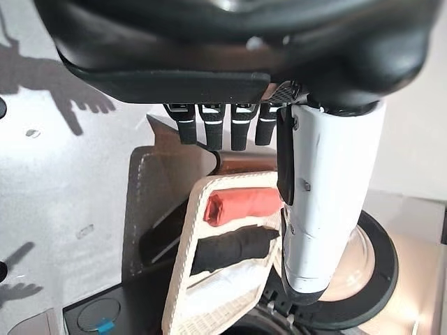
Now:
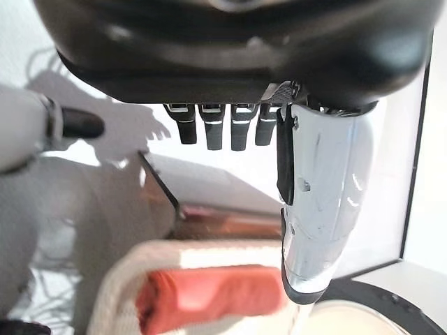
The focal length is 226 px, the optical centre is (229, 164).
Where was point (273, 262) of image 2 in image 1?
[274, 184]
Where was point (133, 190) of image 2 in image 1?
[146, 149]
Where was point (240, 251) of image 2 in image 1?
[257, 178]
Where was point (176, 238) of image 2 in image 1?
[218, 174]
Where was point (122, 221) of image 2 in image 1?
[143, 175]
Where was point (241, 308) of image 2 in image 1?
[259, 212]
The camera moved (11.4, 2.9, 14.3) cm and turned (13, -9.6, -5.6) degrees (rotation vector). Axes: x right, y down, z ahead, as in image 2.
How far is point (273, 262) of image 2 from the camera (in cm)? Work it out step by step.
In image 1: (274, 184)
Lens distortion: small
Without the rotation = (274, 184) rotated by (-13, 9.6, 5.6) degrees = (314, 247)
Disparity in x = 314 − 273 = 41 px
Pixels from centre = 314 − 229 = 85 px
Depth = (focal length × move right − pixels from centre × move ahead) ÷ disparity = (226 × 11.4 − 85 × 14.3) ÷ 41 = (2576.4 − 1215.5) ÷ 41 = 1360.9 ÷ 41 = 33.2 cm
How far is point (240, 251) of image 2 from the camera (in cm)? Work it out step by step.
In image 1: (257, 178)
Lens distortion: small
Without the rotation = (257, 178) rotated by (-13, 9.6, 5.6) degrees = (295, 238)
Disparity in x = 295 − 240 = 55 px
Pixels from centre = 295 − 229 = 66 px
Depth = (focal length × move right − pixels from centre × move ahead) ÷ disparity = (226 × 11.4 − 66 × 14.3) ÷ 55 = (2576.4 − 943.8) ÷ 55 = 1632.6 ÷ 55 = 29.7 cm
